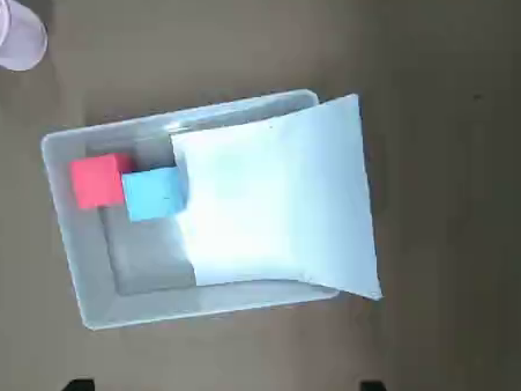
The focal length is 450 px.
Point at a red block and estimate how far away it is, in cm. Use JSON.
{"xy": [96, 175], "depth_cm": 55.9}
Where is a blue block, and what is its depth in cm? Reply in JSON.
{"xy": [153, 192], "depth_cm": 56.2}
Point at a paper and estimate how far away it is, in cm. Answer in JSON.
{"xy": [278, 209], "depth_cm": 61.7}
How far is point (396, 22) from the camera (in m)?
0.568
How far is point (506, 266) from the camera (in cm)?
61.9
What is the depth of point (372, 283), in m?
0.474
